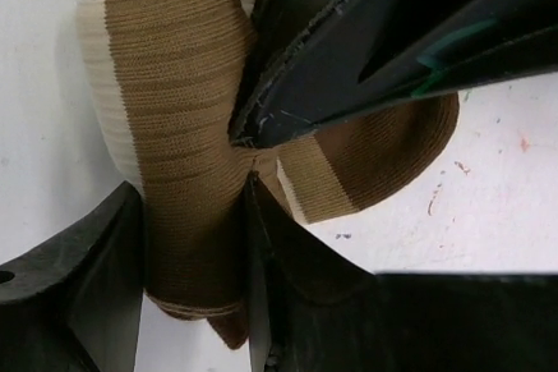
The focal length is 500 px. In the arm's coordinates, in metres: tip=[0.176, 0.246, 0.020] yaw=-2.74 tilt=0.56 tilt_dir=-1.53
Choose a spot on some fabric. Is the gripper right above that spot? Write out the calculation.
Fabric: at (166, 41)
Where the gripper would land: (194, 183)
Gap right in the picture ≈ -0.010 m
Gap up in the picture ≈ 0.046 m
Picture right, in the arm's axes = (cos(yaw), sin(yaw)) = (cos(-2.74), sin(-2.74)) = (-0.920, -0.391)
Picture up, in the arm's axes = (-sin(yaw), cos(yaw)) = (0.391, -0.920)
Move = gap right × picture right + gap up × picture up = -0.010 × (-0.920, -0.391) + 0.046 × (0.391, -0.920) = (0.027, -0.038) m
Target = tip + move = (0.176, 0.246) + (0.027, -0.038) = (0.203, 0.208) m
Length of the move = √(0.027² + (-0.038)²) = 0.047 m
Lined up (within 0.02 m)? 0.047 ≥ 0.02, so no
